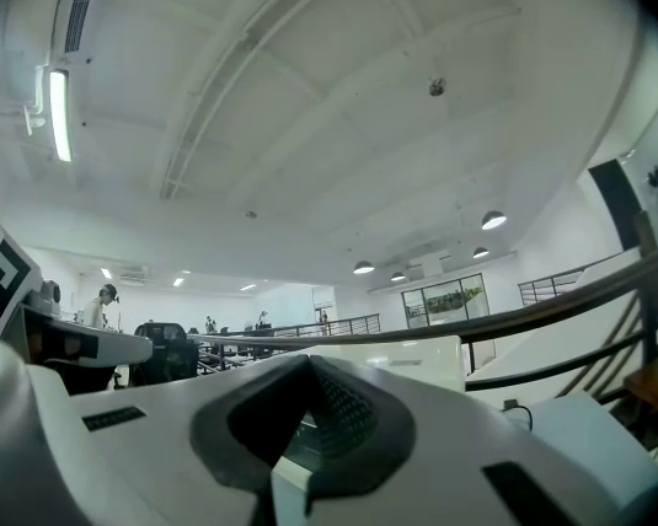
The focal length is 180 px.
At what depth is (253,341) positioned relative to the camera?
3.896ft

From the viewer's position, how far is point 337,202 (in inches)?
141.95

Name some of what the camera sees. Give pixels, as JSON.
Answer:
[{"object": "oven", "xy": [410, 355]}]

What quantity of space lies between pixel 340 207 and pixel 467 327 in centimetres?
348.6

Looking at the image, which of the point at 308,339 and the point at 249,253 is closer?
the point at 308,339

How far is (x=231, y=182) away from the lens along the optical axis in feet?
9.042

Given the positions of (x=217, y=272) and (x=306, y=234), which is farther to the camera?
(x=306, y=234)

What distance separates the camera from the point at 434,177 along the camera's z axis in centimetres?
305.2

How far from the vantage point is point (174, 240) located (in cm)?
253.9

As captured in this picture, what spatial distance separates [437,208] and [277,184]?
3.358m

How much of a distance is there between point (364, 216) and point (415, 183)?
4.143 ft

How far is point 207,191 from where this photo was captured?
2759 mm

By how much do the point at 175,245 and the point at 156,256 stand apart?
0.364 metres

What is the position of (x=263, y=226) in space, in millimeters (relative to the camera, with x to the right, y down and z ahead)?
(-1353, -767, 3686)

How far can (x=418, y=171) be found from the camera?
2957 mm

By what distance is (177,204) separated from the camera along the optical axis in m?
2.605

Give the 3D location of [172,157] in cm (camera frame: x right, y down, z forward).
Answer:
(-208.1, -145.7, 182.5)

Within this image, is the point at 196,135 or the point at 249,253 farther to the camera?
the point at 249,253
